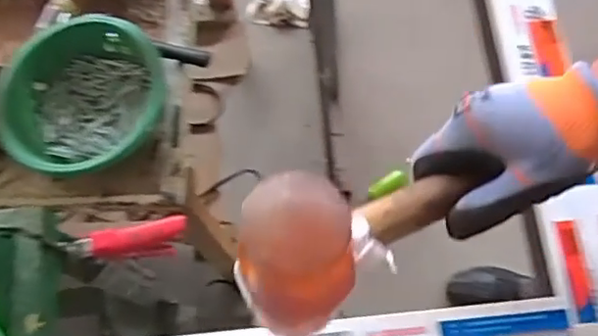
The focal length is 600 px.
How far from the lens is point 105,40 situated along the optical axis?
0.862m

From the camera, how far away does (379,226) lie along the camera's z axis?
14.27 inches

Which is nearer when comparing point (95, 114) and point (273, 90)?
point (95, 114)

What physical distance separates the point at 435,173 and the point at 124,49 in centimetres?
60.7

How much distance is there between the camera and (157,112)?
0.801m

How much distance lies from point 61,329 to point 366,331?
895mm

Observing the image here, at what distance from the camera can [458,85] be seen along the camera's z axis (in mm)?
1799

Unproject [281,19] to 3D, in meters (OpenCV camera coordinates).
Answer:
(-0.046, -0.397, 1.606)

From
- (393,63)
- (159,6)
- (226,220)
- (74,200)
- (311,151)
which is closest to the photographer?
(74,200)

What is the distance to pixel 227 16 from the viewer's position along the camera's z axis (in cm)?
130.8

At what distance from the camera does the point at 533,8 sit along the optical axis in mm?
534

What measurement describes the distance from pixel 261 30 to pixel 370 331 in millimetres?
1231

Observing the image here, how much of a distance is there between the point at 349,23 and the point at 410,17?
206 millimetres

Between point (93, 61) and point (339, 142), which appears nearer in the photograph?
point (93, 61)

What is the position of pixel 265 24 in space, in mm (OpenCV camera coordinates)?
(-90, -386, 1615)

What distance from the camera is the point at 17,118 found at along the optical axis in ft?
2.698

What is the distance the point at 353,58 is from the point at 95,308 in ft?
3.119

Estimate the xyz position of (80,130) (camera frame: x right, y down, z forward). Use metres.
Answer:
(-0.304, -0.052, 0.849)

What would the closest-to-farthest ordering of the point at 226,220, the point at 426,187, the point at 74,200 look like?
the point at 426,187 < the point at 74,200 < the point at 226,220

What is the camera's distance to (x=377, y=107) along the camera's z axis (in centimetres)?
181.7

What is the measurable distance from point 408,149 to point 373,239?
111.8 cm

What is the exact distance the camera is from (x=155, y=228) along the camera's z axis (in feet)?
2.427

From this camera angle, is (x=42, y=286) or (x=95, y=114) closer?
(x=42, y=286)
